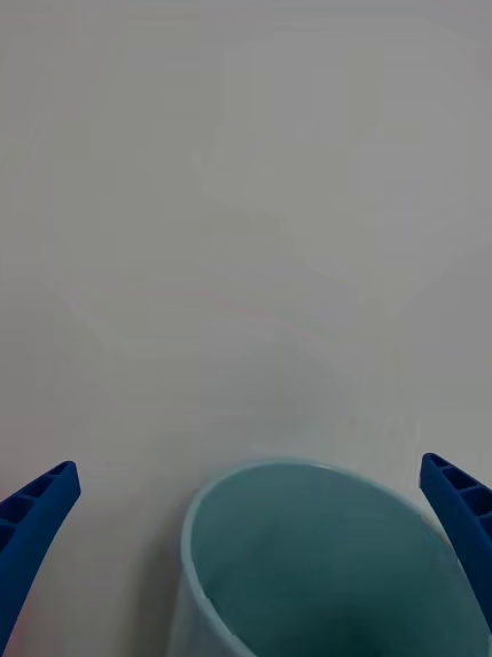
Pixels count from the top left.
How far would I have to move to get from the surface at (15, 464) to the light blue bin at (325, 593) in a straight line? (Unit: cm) 23.4 centimetres.
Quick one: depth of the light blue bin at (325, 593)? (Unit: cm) 32.4 centimetres.
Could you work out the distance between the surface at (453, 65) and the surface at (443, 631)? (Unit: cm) 32.1 centimetres.
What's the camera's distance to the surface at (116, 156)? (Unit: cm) 22.1 centimetres.
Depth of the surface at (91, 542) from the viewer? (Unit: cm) 29.2 centimetres.
